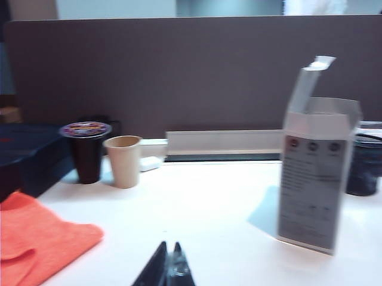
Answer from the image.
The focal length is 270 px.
Input: How far is it from the fingertips to the orange cloth at column 36, row 239 (mm)?
Output: Approx. 384 millimetres.
Input: How far is it from the fingertips to the mask box at column 316, row 173 (mm)?
Output: Approx. 288 millimetres.
